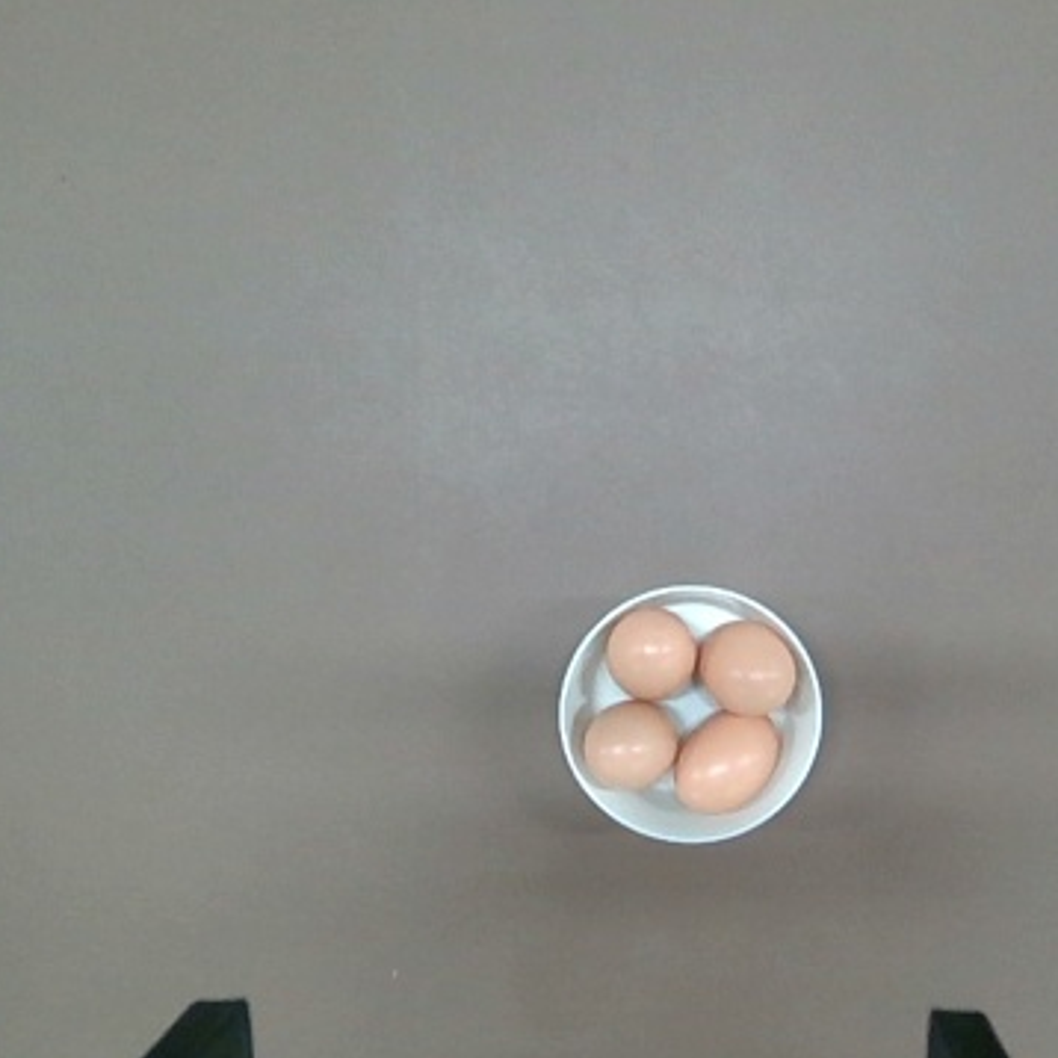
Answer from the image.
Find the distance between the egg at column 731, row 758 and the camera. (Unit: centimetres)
Looks like 52.0 centimetres.
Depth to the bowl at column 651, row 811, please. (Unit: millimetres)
It's 534 millimetres away.
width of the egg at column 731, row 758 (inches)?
My estimate is 1.8 inches.
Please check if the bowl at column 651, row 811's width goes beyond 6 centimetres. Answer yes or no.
Yes.
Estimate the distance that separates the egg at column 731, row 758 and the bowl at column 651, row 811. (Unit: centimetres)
About 4.8 centimetres, straight-line.
